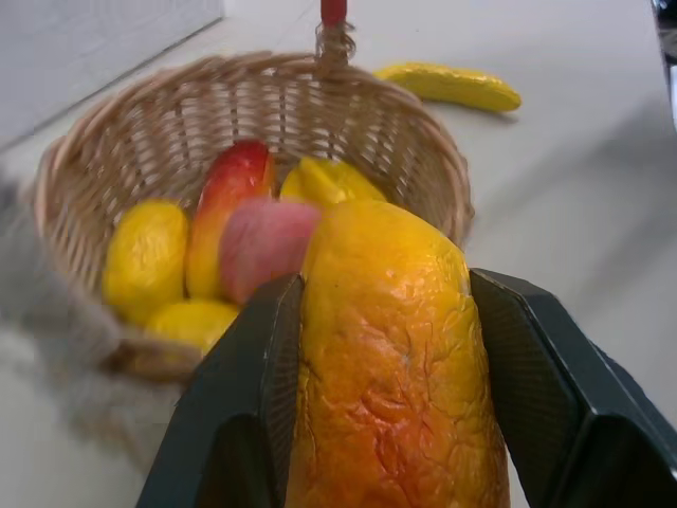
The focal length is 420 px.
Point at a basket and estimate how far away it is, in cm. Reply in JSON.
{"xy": [149, 142], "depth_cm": 23.5}
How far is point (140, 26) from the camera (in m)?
0.408
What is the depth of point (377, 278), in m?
0.085
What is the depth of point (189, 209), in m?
0.271
